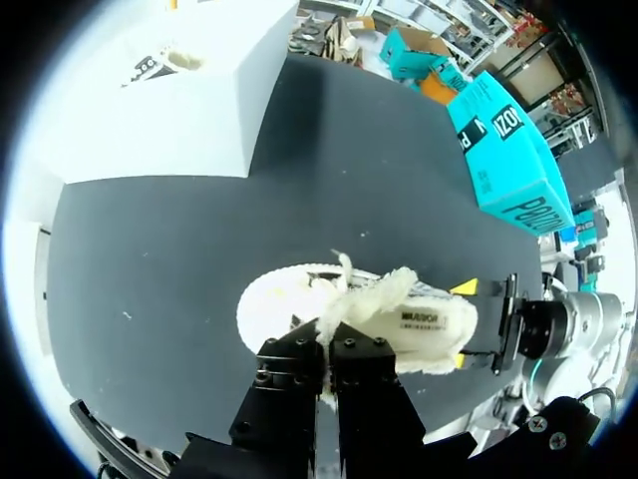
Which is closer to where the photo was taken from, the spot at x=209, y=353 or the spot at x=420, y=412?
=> Looks like the spot at x=209, y=353.
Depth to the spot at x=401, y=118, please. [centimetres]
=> 30.0 centimeters from the camera.
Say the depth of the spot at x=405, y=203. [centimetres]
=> It's about 26.1 centimeters away.
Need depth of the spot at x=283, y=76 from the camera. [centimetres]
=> About 26.1 centimeters from the camera.
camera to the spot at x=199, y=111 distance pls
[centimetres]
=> It's roughly 10.5 centimeters from the lens.
